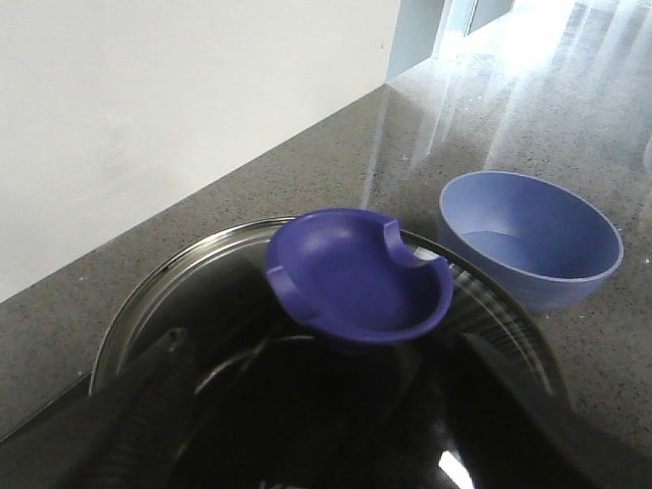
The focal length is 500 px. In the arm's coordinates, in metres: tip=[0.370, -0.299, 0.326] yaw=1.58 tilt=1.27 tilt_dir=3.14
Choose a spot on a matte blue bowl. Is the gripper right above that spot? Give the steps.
Matte blue bowl: at (540, 239)
Where the gripper would land: below the image
Error right in the image: about 0.219 m
Error up in the image: about 0.296 m
Image right, in the arm's axes = (cos(yaw), sin(yaw)) = (cos(1.58), sin(1.58)) = (-0.009, 1.000)
Image up, in the arm's axes = (-sin(yaw), cos(yaw)) = (-1.000, -0.009)
Move = error right * image right + error up * image up = 0.219 * (-0.009, 1.000) + 0.296 * (-1.000, -0.009) = (-0.298, 0.216) m
Target = tip + move = (0.370, -0.299) + (-0.298, 0.216) = (0.072, -0.083) m
Length of the move = sqrt((-0.298)^2 + 0.216^2) = 0.368 m
Lined up (within 0.02 m)? 0.368 >= 0.02, so no
